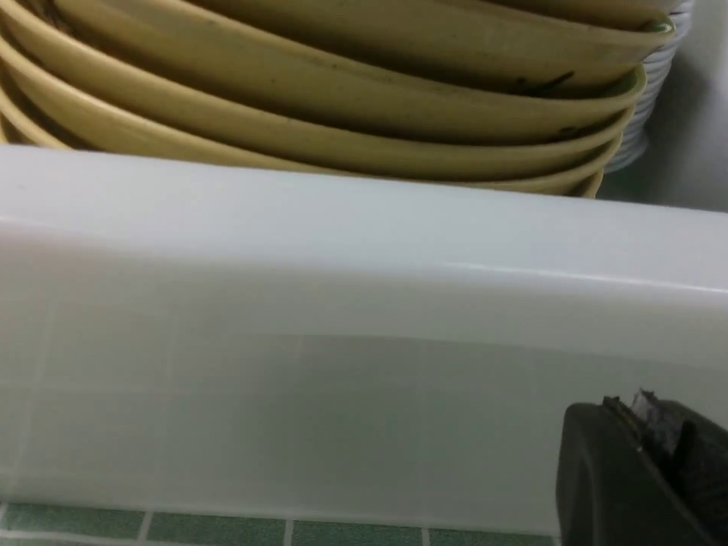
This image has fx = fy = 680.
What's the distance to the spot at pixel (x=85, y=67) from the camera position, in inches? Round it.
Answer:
6in
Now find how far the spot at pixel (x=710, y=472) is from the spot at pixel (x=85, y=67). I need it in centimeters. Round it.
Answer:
14cm
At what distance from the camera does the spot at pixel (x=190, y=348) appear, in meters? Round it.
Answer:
0.13m
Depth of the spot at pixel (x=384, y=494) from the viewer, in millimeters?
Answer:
194mm
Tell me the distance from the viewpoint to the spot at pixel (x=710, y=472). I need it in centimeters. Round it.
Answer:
9cm
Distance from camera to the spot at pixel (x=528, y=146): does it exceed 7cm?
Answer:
Yes
